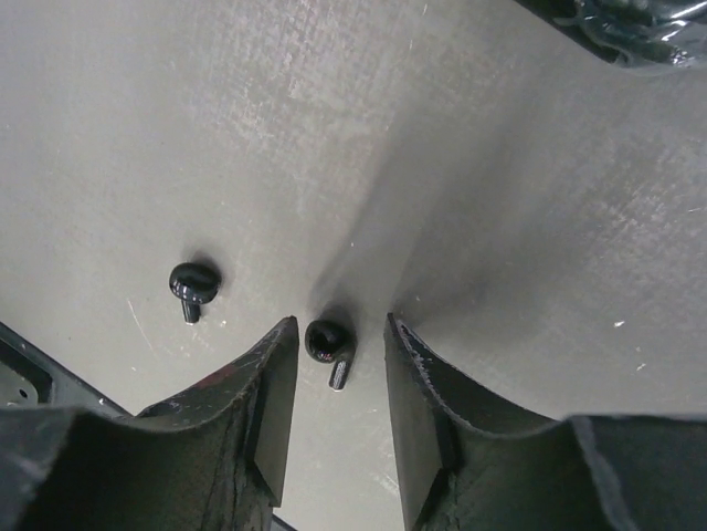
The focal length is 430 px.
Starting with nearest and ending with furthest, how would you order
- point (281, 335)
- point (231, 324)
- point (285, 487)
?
point (281, 335) → point (231, 324) → point (285, 487)

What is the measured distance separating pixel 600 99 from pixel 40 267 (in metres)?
0.240

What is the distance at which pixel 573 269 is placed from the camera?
121 mm

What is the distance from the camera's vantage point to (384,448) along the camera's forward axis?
0.179 m

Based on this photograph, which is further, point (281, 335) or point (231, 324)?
point (231, 324)

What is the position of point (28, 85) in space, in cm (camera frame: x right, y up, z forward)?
(-12.3, 6.9, 16.2)

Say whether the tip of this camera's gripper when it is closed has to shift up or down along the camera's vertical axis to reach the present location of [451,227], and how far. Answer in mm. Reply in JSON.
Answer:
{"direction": "up", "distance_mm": 33}

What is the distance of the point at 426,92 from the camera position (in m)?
0.115

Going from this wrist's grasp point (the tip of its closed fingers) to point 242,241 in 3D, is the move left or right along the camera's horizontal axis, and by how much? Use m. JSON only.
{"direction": "left", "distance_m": 0.037}

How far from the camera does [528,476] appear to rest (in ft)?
0.146

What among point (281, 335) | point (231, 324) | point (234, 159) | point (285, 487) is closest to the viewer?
point (281, 335)

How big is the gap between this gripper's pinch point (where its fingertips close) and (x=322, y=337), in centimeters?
1.0

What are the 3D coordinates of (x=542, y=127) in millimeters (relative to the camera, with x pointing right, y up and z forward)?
(48, 36, 109)

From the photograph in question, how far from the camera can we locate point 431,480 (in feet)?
0.241

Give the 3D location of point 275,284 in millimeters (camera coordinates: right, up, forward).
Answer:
(-29, -6, 162)

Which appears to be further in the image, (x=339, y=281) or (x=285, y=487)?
(x=285, y=487)

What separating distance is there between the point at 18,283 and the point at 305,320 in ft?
0.544

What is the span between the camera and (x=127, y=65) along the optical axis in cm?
14.3

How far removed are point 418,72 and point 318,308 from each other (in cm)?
8.6

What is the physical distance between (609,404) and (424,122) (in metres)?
0.104

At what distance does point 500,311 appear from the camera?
0.442 feet

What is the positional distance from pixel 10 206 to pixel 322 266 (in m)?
0.156

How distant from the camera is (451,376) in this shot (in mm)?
94

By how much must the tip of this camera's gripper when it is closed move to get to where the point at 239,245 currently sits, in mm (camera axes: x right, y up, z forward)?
(-38, 29, 11)

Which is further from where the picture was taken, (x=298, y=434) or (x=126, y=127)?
(x=298, y=434)

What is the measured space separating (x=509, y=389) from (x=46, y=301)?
0.223 meters

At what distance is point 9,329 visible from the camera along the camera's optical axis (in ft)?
0.800
